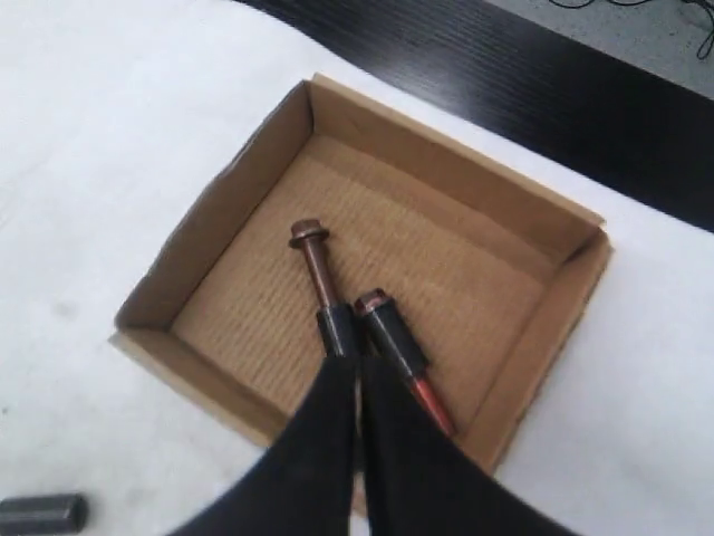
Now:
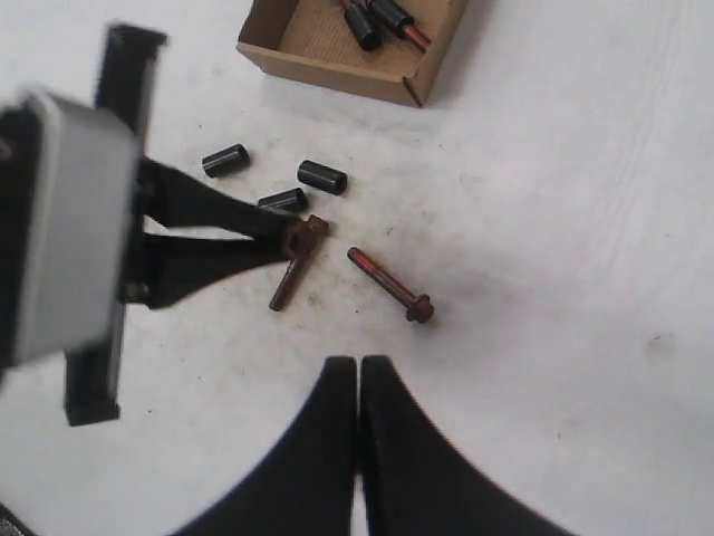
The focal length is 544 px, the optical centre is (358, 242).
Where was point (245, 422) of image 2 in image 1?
out of view
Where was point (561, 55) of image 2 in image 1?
[626, 502]
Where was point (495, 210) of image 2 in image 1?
out of view
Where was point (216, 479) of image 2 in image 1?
out of view
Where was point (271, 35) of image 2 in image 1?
[191, 293]
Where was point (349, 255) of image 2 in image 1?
out of view
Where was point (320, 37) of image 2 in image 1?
[270, 319]
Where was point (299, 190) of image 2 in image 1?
out of view
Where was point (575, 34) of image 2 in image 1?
[647, 474]
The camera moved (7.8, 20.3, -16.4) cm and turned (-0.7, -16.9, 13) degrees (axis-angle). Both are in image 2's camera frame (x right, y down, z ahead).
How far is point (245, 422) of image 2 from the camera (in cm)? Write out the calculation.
Match in image 1: out of view, so can't triangulate
Depth by eye ≈ 38.1 cm
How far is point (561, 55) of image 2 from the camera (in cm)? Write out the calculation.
Match in image 1: (626, 502)
Lens distortion: small
With the camera's turn undone = (626, 502) rotated by (0.7, 16.9, -13) degrees = (935, 453)
Parallax in y = 453 − 55 = 398 px
Pixels from centre = 453 − 242 = 211 px
Depth = (focal length × move down − pixels from centre × move ahead) / parallax = (544 × 20.3 − 211 × (-16.4)) / 398 = (11043.2 − (-3460.4)) / 398 = 14503.6 / 398 = 36.4 cm
